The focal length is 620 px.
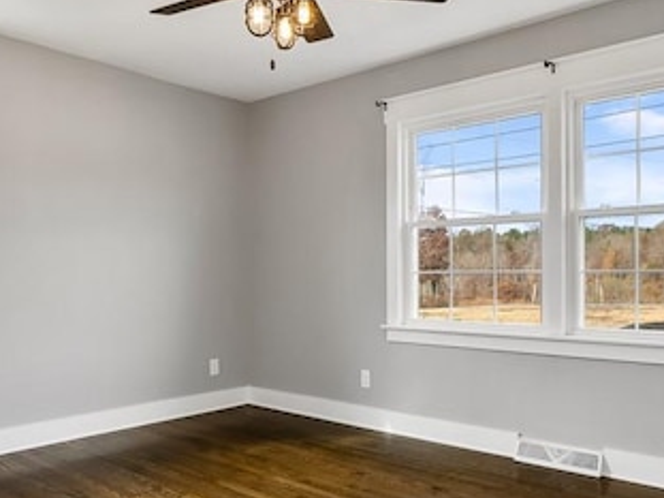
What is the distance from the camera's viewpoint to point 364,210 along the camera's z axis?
4736 mm

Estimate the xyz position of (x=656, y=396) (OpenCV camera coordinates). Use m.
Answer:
(1.77, 0.81, 3.35)

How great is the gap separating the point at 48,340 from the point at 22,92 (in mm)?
1661

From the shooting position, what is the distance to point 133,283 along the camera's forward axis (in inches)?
184

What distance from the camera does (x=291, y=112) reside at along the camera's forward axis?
526 centimetres

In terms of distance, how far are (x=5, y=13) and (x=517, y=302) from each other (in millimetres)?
3590

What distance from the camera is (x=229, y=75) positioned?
483 cm

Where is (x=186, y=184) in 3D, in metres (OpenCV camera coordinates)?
(-1.20, -0.52, 5.08)

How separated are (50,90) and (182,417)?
260 cm

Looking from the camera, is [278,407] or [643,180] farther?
[278,407]

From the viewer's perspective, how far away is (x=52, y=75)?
425 centimetres

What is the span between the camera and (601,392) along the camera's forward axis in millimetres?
3541

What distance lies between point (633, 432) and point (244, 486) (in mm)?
2183

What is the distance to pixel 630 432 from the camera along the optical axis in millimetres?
3425

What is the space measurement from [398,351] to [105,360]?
214cm

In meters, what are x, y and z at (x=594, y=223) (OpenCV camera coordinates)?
(1.55, -0.14, 3.69)

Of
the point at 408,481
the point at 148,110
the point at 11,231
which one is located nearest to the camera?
the point at 408,481

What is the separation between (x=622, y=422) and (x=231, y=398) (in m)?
3.12

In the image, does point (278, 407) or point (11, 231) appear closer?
point (11, 231)

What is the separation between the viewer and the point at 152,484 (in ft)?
10.9

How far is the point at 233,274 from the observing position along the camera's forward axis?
540cm

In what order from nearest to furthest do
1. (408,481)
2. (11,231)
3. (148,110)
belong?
(408,481) < (11,231) < (148,110)

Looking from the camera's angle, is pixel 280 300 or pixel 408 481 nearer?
pixel 408 481
